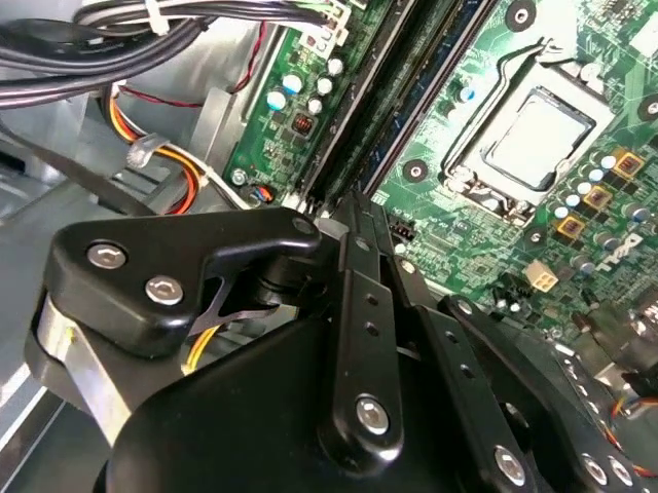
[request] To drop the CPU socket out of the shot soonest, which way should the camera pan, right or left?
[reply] Left.
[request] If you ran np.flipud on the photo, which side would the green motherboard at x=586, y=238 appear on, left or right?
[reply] Right.
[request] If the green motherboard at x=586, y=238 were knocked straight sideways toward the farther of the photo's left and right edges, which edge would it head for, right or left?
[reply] Left.
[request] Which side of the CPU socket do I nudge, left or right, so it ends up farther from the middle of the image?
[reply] Left.
